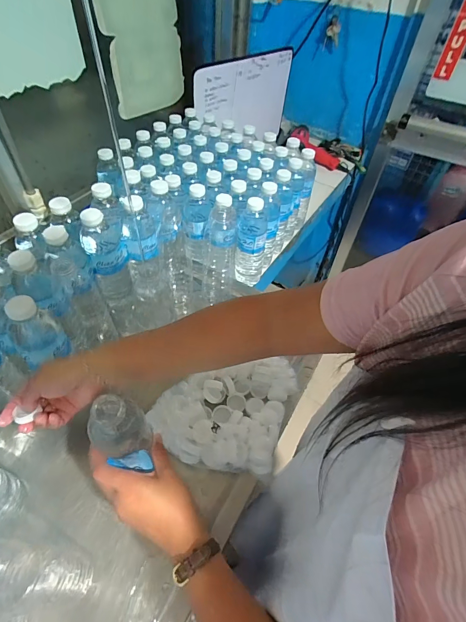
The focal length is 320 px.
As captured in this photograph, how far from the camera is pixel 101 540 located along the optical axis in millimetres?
419

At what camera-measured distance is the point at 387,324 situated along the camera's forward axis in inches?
10.58

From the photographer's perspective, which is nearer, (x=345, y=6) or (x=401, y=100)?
(x=345, y=6)

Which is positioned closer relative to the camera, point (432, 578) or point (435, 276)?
point (432, 578)

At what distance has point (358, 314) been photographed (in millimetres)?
288

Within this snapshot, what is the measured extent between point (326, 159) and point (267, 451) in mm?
1014

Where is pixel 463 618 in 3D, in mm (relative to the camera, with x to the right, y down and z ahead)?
(109, 145, 152)

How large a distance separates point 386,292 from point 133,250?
43.4cm

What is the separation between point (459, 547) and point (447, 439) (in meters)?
0.05

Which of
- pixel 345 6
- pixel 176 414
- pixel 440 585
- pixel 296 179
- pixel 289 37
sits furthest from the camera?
pixel 289 37

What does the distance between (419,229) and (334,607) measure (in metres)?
2.37

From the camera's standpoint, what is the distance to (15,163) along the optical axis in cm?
49.3

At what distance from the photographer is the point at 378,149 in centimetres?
110.1

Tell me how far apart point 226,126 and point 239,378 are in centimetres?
65.7

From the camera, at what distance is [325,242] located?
1.56 meters

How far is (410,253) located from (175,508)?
0.34 metres

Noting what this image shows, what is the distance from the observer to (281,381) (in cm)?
52.3

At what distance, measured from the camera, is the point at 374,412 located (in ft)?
0.81

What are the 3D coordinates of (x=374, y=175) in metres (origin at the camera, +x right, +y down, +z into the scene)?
(0.537, -0.517, 1.223)

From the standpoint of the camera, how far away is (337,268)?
168.0 cm

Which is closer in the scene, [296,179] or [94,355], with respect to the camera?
[94,355]

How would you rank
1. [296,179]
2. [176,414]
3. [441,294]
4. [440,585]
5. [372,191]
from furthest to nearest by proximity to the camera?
[372,191], [296,179], [176,414], [441,294], [440,585]

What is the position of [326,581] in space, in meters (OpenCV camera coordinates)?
(0.064, 0.185, 0.220)
